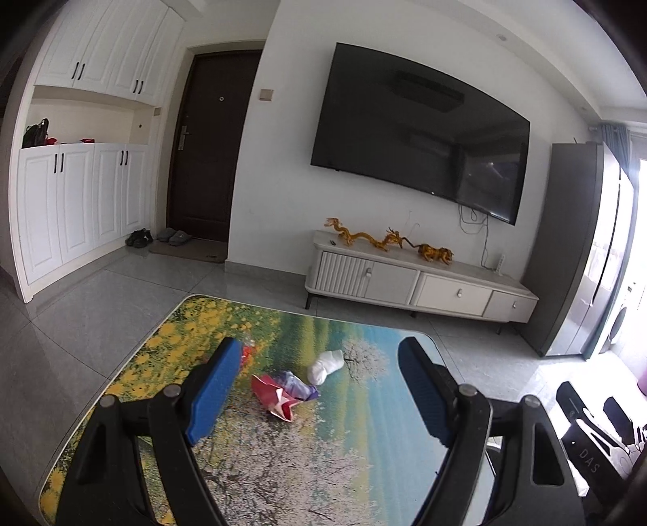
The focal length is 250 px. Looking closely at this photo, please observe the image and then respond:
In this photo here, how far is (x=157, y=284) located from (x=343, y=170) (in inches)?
54.39

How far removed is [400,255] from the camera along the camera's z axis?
1.44 metres

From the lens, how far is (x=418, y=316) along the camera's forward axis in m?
1.63

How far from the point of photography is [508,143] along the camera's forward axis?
1227 mm

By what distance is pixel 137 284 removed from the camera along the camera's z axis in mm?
1312

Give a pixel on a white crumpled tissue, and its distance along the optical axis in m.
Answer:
(326, 366), 0.376 m

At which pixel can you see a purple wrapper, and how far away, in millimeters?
[299, 387], 324 millimeters

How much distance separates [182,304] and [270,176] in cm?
120.7

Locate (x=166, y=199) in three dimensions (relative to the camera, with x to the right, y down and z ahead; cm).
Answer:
(-156.3, -75.2, 210.8)

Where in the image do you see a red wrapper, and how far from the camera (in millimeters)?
(273,395), 286 millimeters

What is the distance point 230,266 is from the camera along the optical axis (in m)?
1.71

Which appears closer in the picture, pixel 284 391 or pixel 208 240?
pixel 284 391

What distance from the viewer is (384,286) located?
55.35 inches

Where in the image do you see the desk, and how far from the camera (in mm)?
(364, 465), 239 mm

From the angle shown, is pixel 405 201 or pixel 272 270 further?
pixel 272 270

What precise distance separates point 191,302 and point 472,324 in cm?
188.7

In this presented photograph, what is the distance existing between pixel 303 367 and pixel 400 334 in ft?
0.84

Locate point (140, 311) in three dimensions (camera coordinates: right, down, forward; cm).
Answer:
(-97.7, 21.1, 108.7)

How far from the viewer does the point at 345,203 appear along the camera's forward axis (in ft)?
4.93

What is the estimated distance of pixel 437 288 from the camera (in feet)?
4.63
